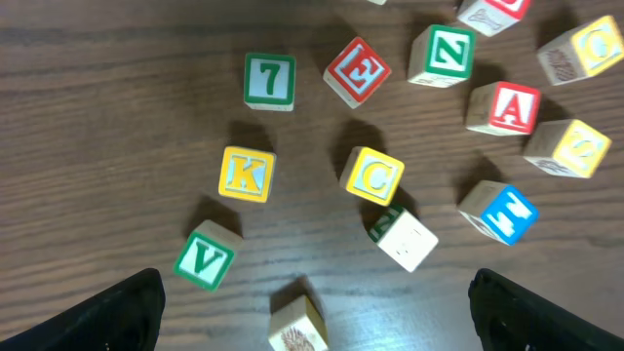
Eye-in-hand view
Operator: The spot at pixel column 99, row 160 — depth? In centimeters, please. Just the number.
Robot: 21.7
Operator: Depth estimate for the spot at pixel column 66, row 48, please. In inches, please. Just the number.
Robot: 8.3
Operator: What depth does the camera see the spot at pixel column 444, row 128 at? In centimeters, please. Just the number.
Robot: 22.9
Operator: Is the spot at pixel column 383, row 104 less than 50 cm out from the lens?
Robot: yes
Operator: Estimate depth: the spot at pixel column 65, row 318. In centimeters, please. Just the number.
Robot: 6.4
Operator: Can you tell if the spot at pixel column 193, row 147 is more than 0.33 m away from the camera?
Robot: no
